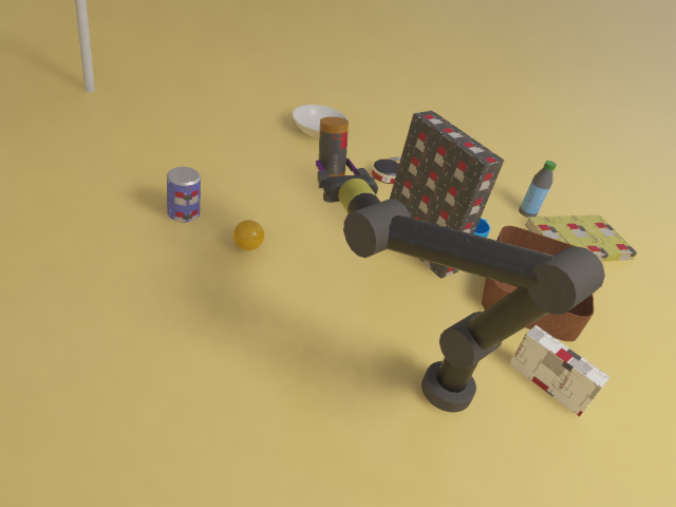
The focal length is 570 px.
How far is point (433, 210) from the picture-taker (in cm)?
127.6

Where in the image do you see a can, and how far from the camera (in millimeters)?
(183, 194), 1255 millimeters

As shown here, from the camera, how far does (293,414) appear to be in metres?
0.97

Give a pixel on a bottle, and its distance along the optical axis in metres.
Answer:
(333,146), 1.062 metres

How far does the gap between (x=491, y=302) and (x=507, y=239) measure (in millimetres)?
254

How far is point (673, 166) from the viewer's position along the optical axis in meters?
2.04

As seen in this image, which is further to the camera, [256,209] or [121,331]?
[256,209]

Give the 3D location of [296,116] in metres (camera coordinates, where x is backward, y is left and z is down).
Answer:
(-1.747, 0.128, -0.421)

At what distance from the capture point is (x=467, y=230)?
124.7 cm

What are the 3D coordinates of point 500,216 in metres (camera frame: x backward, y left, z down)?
(-1.574, -0.450, -0.104)

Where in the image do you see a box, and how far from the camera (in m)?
(558,370), 1.067 m

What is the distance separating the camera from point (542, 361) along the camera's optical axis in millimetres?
1086

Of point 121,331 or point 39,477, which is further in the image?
point 121,331

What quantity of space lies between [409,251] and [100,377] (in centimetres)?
55.9

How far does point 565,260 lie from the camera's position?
769 mm

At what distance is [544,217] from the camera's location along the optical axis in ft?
5.12

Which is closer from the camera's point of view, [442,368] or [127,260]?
[442,368]

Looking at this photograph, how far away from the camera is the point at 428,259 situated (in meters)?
0.85

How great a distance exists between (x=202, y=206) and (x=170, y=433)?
0.62 meters

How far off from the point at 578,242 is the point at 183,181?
1.01 metres
